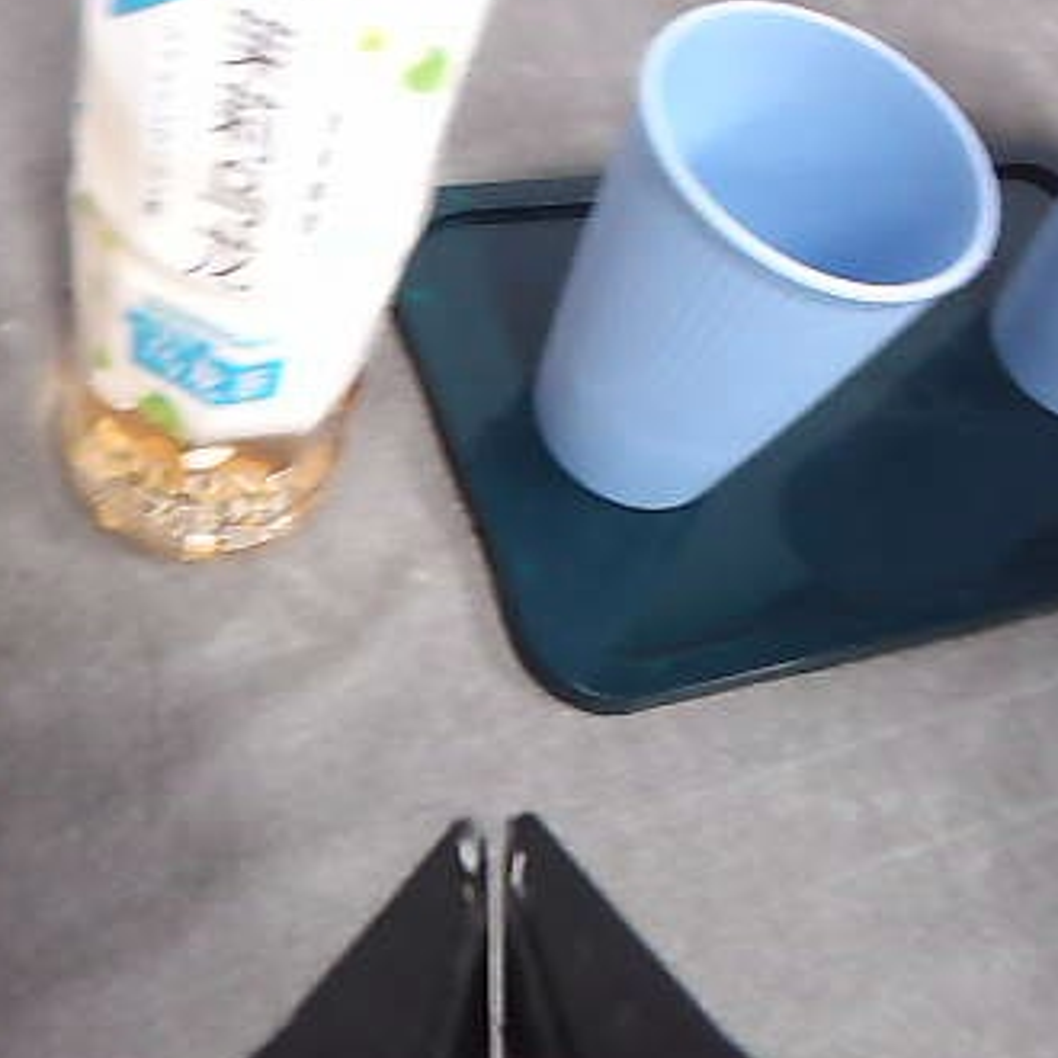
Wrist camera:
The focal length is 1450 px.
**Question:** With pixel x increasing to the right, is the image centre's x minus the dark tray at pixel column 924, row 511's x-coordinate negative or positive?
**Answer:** negative

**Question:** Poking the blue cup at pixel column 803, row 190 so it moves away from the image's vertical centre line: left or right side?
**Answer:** left

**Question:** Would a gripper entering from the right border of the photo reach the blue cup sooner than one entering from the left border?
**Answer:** yes

